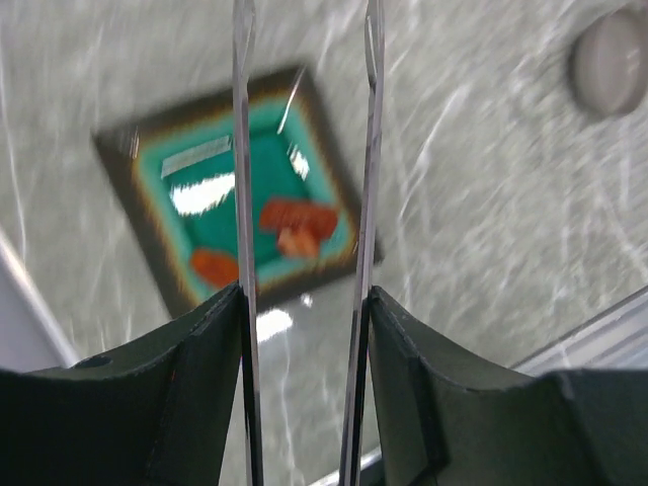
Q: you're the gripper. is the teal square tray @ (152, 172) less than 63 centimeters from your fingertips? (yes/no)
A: Yes.
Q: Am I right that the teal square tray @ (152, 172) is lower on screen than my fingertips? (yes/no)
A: No.
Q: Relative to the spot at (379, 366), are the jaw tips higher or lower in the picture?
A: Higher.
